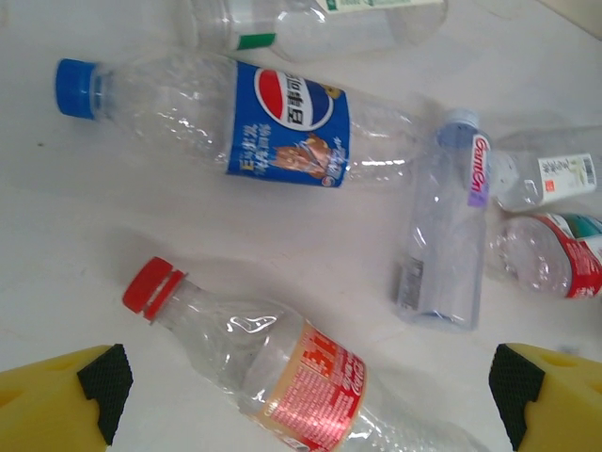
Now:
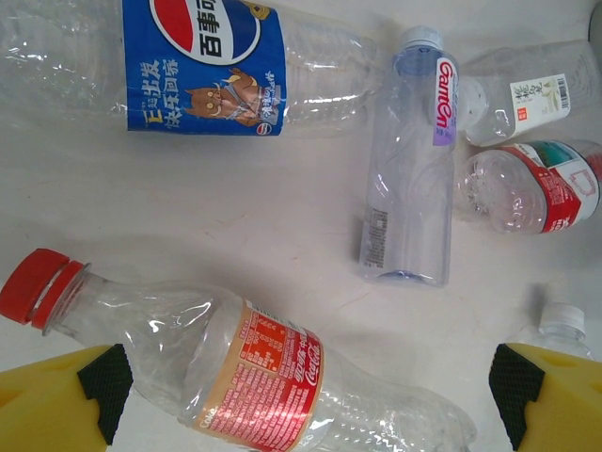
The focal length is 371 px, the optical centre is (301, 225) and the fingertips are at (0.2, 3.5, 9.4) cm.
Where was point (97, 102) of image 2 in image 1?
[208, 151]
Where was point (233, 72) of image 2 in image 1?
[310, 136]
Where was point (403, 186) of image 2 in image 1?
[439, 240]
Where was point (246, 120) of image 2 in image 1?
[316, 173]
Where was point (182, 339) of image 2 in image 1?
[254, 341]
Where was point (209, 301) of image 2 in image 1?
[277, 314]
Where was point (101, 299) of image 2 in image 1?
[193, 302]
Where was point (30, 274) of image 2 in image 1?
[148, 276]
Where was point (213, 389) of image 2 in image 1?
[277, 384]
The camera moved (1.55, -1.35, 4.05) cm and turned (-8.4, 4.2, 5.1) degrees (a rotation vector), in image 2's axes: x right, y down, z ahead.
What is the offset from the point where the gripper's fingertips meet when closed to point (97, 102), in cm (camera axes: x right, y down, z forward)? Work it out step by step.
Same point in image 1: (208, 151)
Lens distortion: small
With the camera's turn undone = (208, 151) rotated by (8.4, -4.2, -5.1) degrees = (165, 101)
Disparity in x = 165 − 97 = 68 px
Pixels from centre = 165 − 301 = -136 px
Depth = (focal length × move right − pixels from centre × move ahead) ÷ disparity = (371 × 1.55 − (-136) × 4.05) ÷ 68 = (575.05 − (-550.8)) ÷ 68 = 1125.85 ÷ 68 = 16.6 cm
Right of the camera = (x − centre x) × depth ÷ focal length = (97 − 301) × 16.6 ÷ 371 = -9.1 cm
Down from the camera = (y − centre y) × depth ÷ focal length = (102 − 225) × 16.6 ÷ 371 = -5.5 cm
Offset = (right, down, depth) − fingertips = (-9.1, -5.5, 16.6) − (0.2, 3.5, 9.4) = (-9.3, -9.0, 7.2) cm
If I closed now, would that point be between the fingertips? no
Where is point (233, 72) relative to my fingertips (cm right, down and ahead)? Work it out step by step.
Same point in image 1: (310, 136)
Lens distortion: small
With the camera's turn undone = (310, 136) rotated by (8.4, -4.2, -5.1) degrees = (272, 77)
Disparity in x = 272 − 233 = 39 px
Pixels from centre = 272 − 301 = -29 px
Depth = (focal length × move right − pixels from centre × move ahead) ÷ disparity = (371 × 1.55 − (-29) × 4.05) ÷ 39 = (575.05 − (-117.45)) ÷ 39 = 692.5 ÷ 39 = 17.8 cm
Right of the camera = (x − centre x) × depth ÷ focal length = (233 − 301) × 17.8 ÷ 371 = -3.3 cm
Down from the camera = (y − centre y) × depth ÷ focal length = (72 − 225) × 17.8 ÷ 371 = -7.3 cm
Offset = (right, down, depth) − fingertips = (-3.3, -7.3, 17.8) − (0.2, 3.5, 9.4) = (-3.5, -10.8, 8.4) cm
If I closed now, would that point be between the fingertips? no
